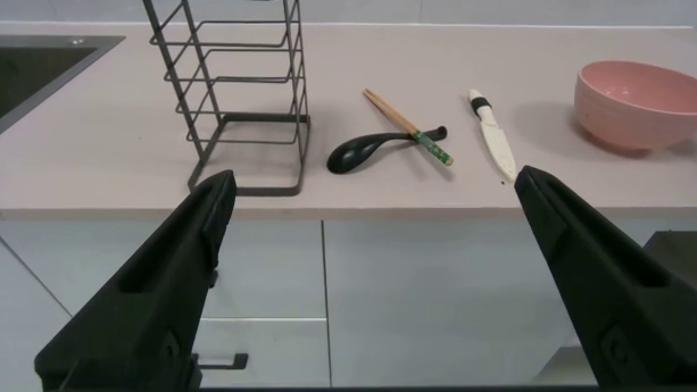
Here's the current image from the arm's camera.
Is pixel (546, 199) further back in the scene than pixel (614, 101)? (yes/no) -> No
Is pixel (255, 101) more remote from the camera than pixel (453, 366)? (yes/no) -> No
depth from camera for pixel (222, 360)
Use m. No need to be exact. -> ~0.61 meters
In this photo, does pixel (572, 226) lie less than 0.04 meters from the point the shot was taken from? (yes/no) -> No
So how far away from us is pixel (381, 350) in this picture in m? No need to be exact. -> ~0.61 meters
